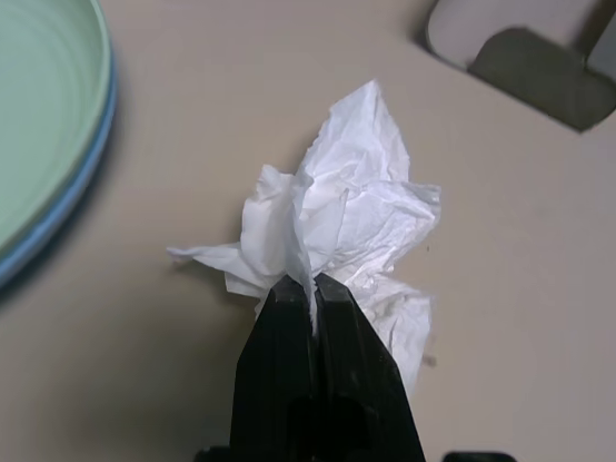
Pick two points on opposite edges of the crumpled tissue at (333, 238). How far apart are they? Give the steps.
Real size ≈ 7.1 cm
Edges: (270, 166), (424, 343)
Size in the image = √((424 − 270)² + (343 − 166)²) = 235 px
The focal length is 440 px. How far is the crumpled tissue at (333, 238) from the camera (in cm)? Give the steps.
Distance from the camera = focal length × real size ÷ size in the image = 440 × 7.1 ÷ 235 = 13.3 cm
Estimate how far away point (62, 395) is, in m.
0.129
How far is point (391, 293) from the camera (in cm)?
13.0
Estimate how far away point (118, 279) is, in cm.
14.6
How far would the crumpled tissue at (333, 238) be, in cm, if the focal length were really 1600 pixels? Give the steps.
Distance from the camera = focal length × real size ÷ size in the image = 1600 × 7.1 ÷ 235 = 48.3 cm
